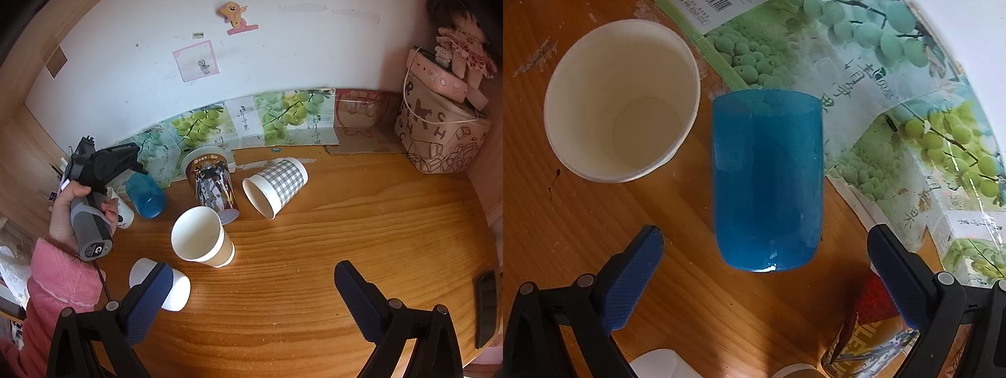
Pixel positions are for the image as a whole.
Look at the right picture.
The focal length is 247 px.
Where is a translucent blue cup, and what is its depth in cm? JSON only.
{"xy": [767, 181], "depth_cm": 12.9}
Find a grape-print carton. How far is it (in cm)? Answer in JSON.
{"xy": [843, 49], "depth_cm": 20.9}
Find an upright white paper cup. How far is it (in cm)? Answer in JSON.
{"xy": [623, 101], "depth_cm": 14.8}
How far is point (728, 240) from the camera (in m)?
0.135
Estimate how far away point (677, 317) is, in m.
0.153
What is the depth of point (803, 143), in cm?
13.4
